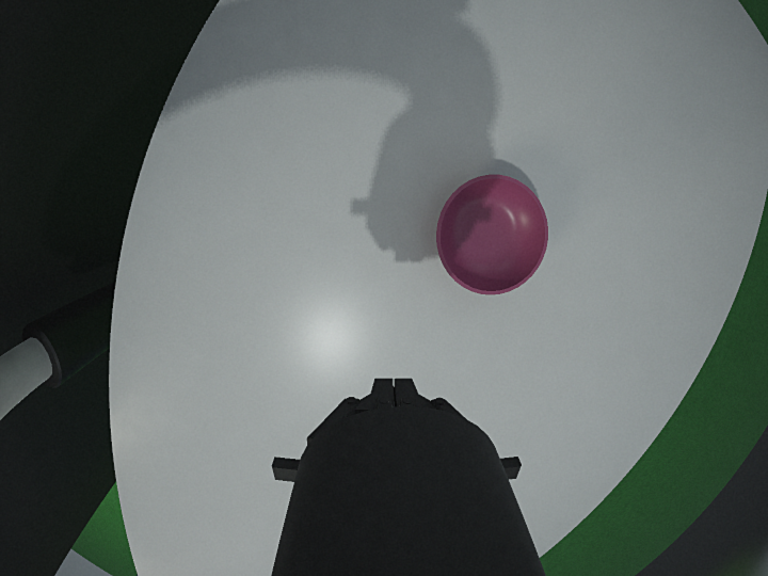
the bowl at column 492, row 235 relative to gripper ... right 8.3 cm; up 6.9 cm; forward 10.6 cm
the spot at column 260, row 137 L/R of the jaws ... left
distance from fingertips to the spot at column 491, row 393 ... 17.0 cm
fingertip plane to the spot at column 585, row 303 ... 11.3 cm
